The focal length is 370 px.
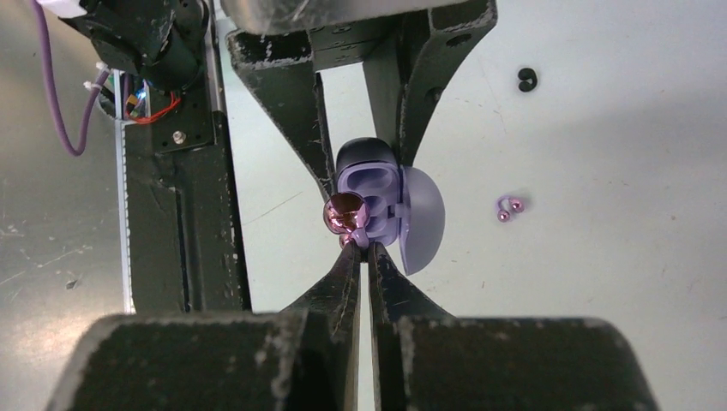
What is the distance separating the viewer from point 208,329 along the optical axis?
0.109 feet

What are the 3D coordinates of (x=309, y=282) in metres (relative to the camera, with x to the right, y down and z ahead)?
(-0.061, 0.080, 0.391)

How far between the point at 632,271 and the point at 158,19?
52.5 cm

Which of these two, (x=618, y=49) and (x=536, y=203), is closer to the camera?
(x=536, y=203)

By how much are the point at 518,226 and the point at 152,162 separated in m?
0.415

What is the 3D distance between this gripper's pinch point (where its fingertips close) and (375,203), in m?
0.028

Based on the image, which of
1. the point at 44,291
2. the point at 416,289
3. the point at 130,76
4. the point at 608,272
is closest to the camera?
the point at 416,289

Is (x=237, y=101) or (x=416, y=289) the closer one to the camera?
(x=416, y=289)

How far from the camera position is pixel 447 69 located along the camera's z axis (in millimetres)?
127

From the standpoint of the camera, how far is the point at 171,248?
0.402 meters

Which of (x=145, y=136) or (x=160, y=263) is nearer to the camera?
(x=160, y=263)

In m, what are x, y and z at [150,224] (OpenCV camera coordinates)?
(-0.241, 0.020, 0.408)

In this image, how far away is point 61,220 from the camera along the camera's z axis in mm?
417

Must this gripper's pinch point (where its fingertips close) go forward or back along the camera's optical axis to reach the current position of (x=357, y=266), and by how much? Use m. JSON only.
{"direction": "back", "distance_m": 0.035}

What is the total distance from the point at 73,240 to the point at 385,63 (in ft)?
1.440

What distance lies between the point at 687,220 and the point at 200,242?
20.43 inches

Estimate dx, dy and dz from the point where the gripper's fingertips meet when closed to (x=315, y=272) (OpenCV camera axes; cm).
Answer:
(-5.3, 5.3, 24.3)

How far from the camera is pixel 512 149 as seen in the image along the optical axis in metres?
0.407

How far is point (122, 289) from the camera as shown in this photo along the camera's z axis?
39.7 centimetres

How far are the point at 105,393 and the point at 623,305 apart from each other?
448 millimetres

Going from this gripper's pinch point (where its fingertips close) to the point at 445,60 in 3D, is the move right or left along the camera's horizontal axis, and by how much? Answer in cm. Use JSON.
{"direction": "right", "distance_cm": 2.6}

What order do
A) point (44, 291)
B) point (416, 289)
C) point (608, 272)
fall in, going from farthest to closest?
point (44, 291) > point (608, 272) > point (416, 289)

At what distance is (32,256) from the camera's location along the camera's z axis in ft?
1.348

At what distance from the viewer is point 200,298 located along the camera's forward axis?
391 millimetres

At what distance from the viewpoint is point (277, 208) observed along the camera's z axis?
16.12 inches

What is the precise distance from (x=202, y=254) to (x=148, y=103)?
0.198 meters

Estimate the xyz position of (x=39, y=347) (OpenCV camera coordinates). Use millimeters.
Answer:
(-349, 150, 390)
